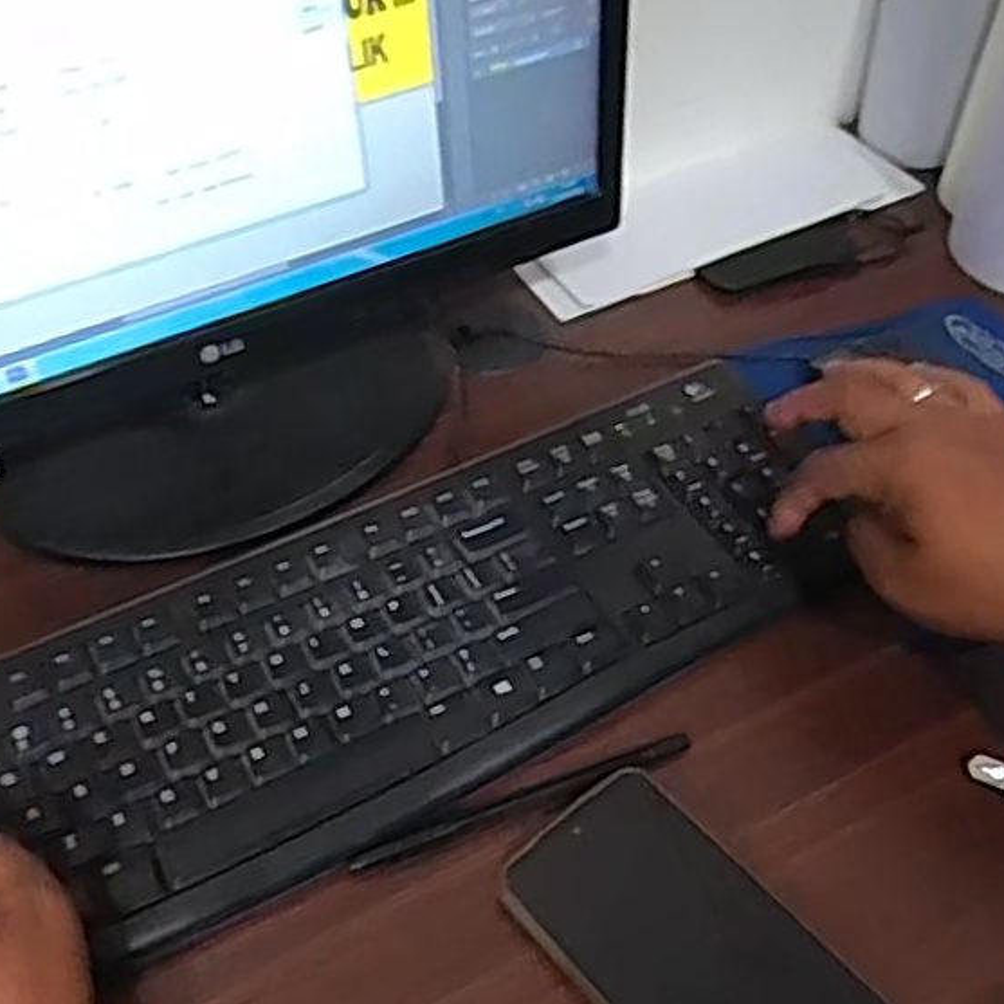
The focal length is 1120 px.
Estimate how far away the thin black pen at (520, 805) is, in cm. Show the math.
Edges: (349, 865), (690, 741)
True size across the view ≈ 14.6 cm
Size in the image = √((690 - 349)² + (865 - 741)²) = 363 px
Depth = focal length × true size / size in the image = 1120 × 14.6 / 363 = 45.0 cm
